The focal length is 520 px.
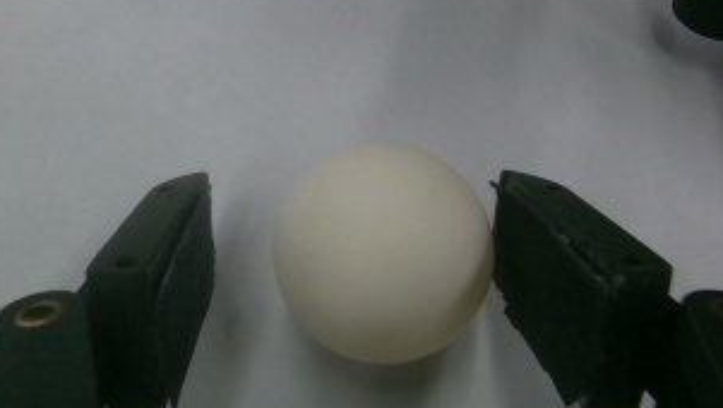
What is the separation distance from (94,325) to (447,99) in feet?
0.389

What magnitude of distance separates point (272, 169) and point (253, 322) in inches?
1.55

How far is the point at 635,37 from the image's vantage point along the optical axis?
18.8 centimetres

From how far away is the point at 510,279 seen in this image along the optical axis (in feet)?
0.308

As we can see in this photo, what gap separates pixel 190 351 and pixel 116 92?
8.4 centimetres

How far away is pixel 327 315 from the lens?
8.8cm

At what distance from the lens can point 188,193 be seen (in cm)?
8.4

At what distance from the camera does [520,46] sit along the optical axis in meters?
0.173

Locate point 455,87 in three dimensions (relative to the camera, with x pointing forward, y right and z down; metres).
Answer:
(0.158, 0.027, -0.035)

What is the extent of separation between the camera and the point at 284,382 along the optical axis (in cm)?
10.5

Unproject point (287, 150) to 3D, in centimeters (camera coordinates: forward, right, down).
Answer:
(13.4, -2.0, -1.4)

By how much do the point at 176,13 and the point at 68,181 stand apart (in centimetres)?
6.4

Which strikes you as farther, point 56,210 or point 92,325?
point 56,210

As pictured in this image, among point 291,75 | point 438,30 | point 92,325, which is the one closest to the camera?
point 92,325

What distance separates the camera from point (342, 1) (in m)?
0.167

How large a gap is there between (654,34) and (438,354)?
14.7 cm

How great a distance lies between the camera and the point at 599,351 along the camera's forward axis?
2.76 inches

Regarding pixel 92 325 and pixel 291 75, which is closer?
pixel 92 325

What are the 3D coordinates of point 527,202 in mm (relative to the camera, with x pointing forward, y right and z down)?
(88, 26, 0)

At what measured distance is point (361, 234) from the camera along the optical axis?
83mm

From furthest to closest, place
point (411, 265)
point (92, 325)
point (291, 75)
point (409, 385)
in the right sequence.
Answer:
point (291, 75) → point (409, 385) → point (411, 265) → point (92, 325)

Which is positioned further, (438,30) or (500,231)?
(438,30)

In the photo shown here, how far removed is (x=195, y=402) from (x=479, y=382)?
5.8cm
